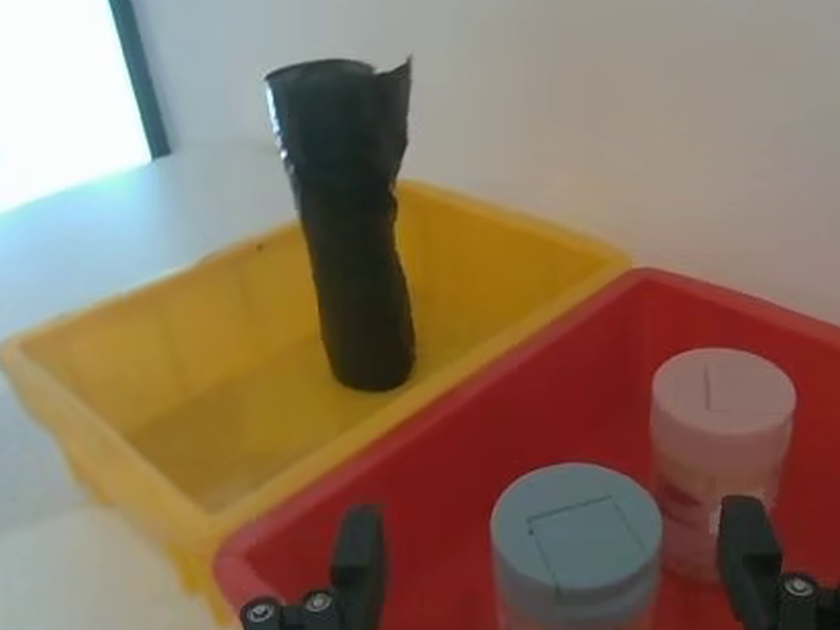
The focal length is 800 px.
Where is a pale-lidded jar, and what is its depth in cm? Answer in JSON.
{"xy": [724, 457], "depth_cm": 26.9}
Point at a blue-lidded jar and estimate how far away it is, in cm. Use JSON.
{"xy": [571, 571], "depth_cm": 21.5}
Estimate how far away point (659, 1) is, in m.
0.393
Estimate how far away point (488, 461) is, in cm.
32.9
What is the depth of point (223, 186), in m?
0.651
